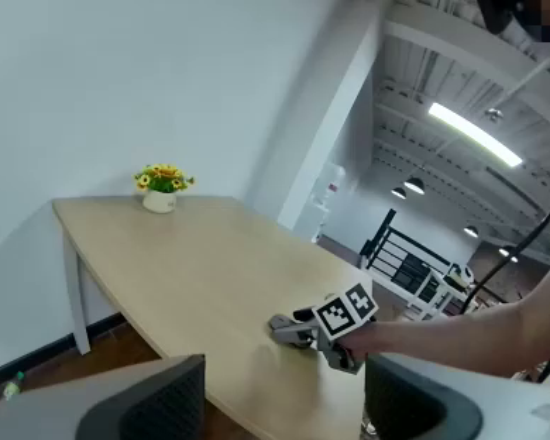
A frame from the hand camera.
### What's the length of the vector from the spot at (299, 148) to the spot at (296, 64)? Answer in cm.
Approximately 58.2 centimetres

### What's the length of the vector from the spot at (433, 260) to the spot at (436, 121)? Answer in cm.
Approximately 279.3 centimetres

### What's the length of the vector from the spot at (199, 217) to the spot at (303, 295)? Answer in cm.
Approximately 53.1 centimetres

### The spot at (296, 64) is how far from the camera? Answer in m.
Approximately 1.294 metres

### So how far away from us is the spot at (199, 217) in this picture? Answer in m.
Approximately 0.871 metres

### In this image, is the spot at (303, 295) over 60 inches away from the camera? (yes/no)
No

